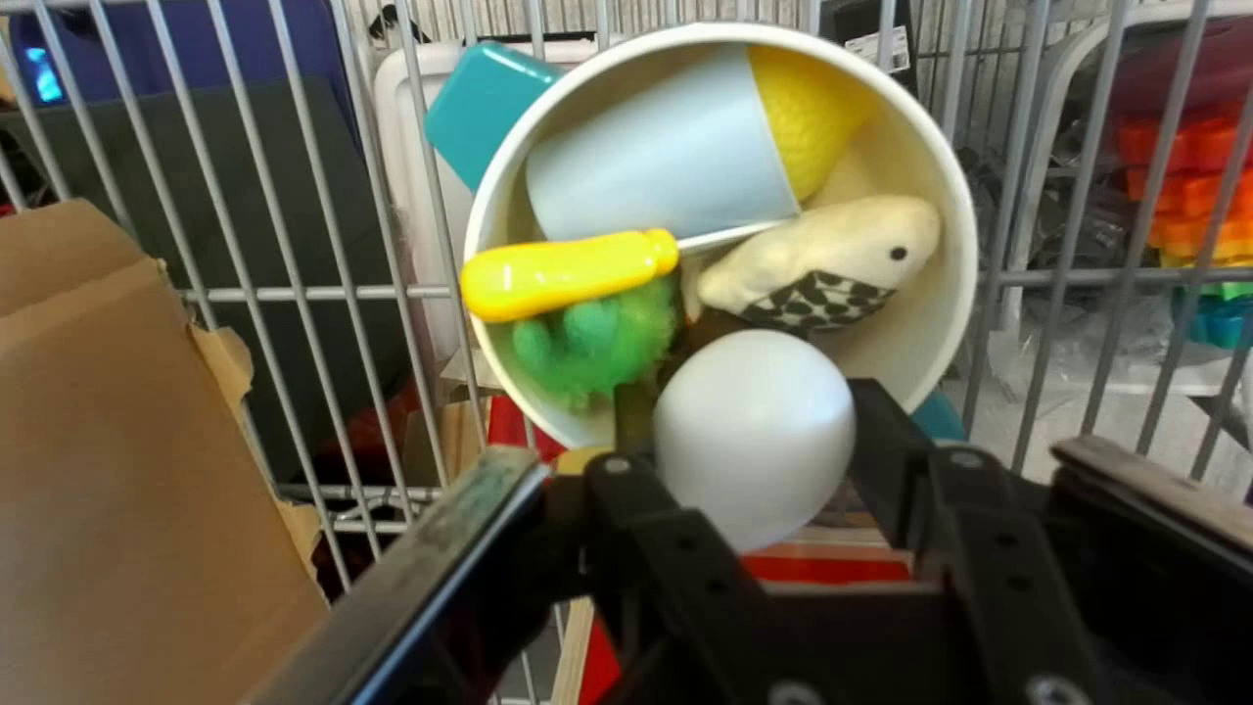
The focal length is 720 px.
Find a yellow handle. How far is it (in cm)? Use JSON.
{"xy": [569, 275], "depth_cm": 17.3}
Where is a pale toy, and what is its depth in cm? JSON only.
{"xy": [833, 244], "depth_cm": 17.6}
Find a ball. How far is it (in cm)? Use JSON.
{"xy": [754, 437], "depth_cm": 14.6}
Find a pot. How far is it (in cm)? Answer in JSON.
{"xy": [924, 313], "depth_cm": 18.2}
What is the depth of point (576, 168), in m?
0.18
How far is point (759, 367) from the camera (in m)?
0.15
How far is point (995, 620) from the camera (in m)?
0.08
